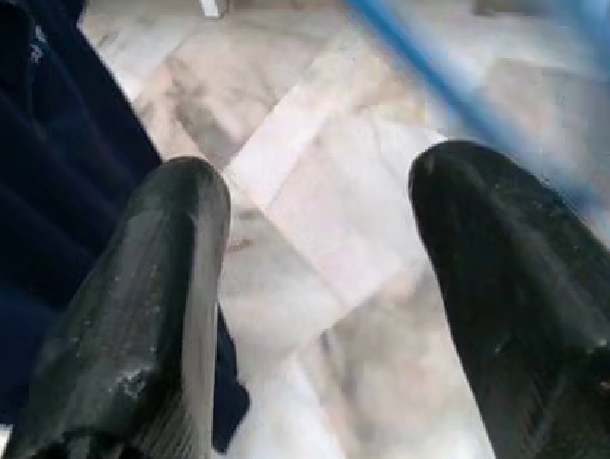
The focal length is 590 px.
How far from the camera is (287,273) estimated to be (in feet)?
2.886

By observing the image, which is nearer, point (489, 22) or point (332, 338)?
point (332, 338)

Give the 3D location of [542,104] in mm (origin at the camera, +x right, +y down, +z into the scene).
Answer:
(364, -193, 923)

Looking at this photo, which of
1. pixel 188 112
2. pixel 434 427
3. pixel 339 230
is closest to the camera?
pixel 434 427

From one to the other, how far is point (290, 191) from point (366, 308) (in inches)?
9.49

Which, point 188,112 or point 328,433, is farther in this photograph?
point 188,112

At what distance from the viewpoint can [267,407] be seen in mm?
772

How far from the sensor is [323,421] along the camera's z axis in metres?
0.745

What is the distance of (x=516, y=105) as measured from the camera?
0.934 metres

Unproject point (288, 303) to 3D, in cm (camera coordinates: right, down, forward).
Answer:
(-2.4, 10.6, 85.2)

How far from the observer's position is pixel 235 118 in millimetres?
1060

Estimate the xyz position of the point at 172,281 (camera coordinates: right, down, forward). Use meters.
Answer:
(-0.014, 0.006, 0.063)

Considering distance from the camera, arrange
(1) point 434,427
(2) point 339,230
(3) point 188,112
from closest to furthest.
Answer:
(1) point 434,427, (2) point 339,230, (3) point 188,112

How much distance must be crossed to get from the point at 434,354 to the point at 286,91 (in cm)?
55.3

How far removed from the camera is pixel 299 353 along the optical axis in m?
0.806

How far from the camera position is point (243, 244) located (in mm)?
921

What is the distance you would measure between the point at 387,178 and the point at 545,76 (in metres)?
0.300

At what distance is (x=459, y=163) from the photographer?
8.7cm

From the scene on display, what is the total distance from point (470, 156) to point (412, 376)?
2.312ft

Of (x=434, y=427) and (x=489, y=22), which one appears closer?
(x=434, y=427)

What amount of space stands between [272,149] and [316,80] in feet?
0.544

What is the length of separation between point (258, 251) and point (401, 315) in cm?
24.1

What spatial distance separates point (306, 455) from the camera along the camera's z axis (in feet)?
2.382
